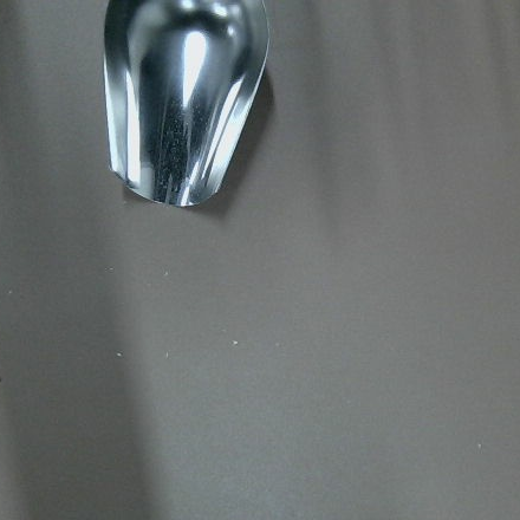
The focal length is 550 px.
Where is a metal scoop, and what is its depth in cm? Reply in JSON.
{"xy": [186, 59], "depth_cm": 32.5}
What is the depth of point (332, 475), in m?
0.373
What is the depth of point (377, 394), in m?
0.371
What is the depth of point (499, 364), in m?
0.375
